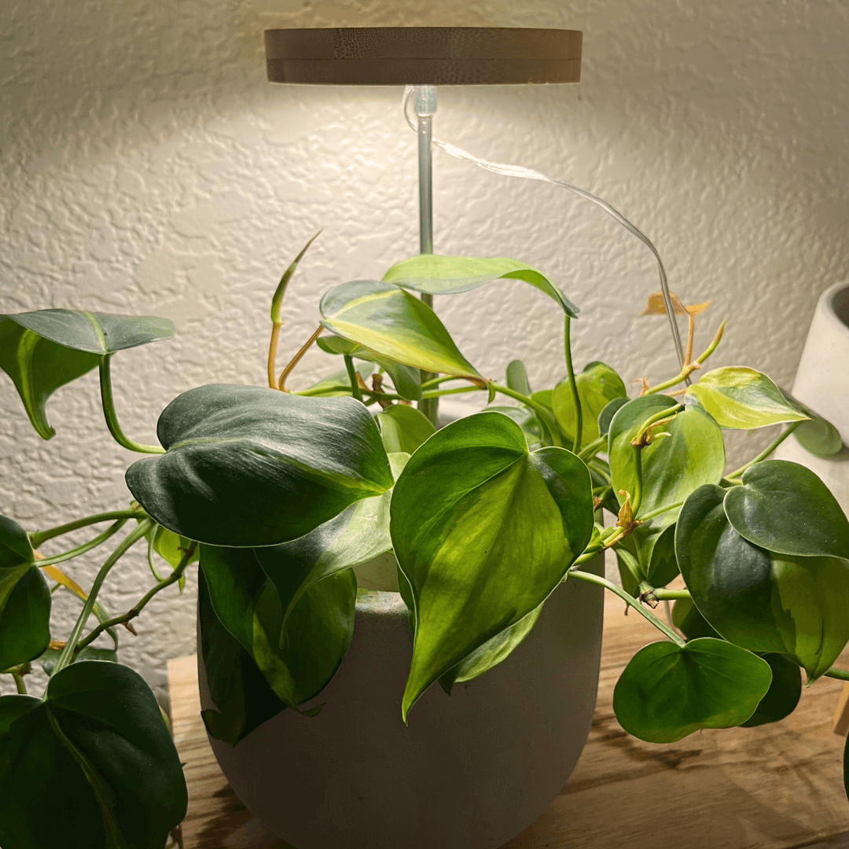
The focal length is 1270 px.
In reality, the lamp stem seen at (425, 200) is 4 mm wide.
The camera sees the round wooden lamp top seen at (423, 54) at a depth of 442 mm.
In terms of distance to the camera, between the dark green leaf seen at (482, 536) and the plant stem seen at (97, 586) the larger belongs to the plant stem.
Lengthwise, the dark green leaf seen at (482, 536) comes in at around 78 mm.
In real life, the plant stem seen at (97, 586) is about 55 mm long.
